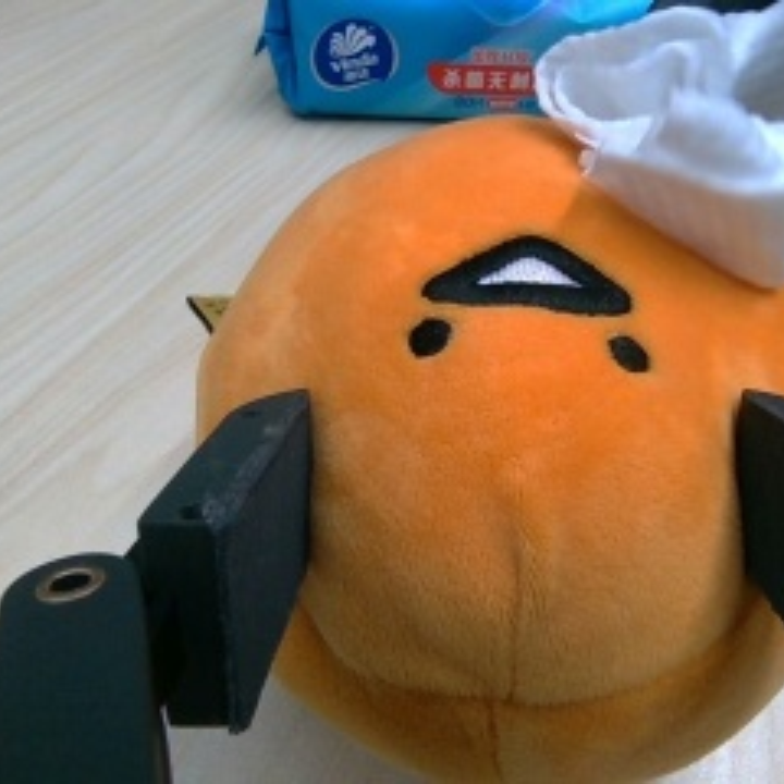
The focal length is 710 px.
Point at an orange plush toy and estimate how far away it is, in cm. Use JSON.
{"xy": [540, 638], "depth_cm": 7.8}
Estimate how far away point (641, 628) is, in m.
0.079
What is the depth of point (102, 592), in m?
0.061
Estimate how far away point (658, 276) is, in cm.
9.6
